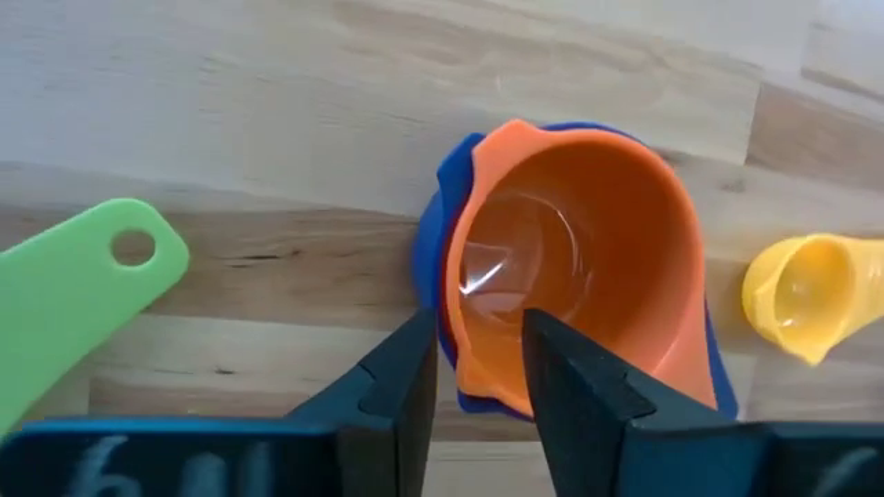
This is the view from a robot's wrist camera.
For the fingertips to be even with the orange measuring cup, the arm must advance 64 mm.
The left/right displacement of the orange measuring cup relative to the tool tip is 39 mm to the right.
